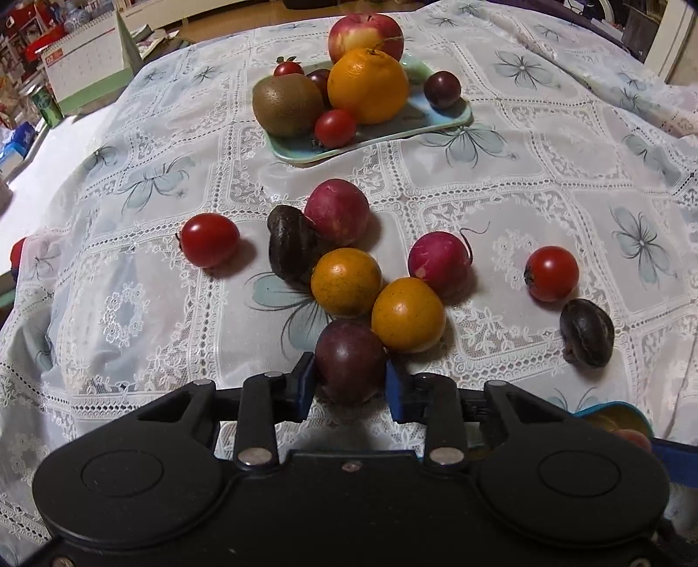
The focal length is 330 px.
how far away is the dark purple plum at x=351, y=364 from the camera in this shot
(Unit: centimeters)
The depth at the dark purple plum at x=351, y=364 is 14.9 cm.
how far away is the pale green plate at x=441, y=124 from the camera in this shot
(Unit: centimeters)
The depth at the pale green plate at x=441, y=124 is 25.5 cm.
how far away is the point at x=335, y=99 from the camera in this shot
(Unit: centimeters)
The depth at the point at x=335, y=99 is 24.1 cm.
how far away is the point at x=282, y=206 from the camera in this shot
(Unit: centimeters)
The depth at the point at x=282, y=206 is 18.2 cm.
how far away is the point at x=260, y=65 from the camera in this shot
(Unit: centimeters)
The depth at the point at x=260, y=65 is 32.8 cm.
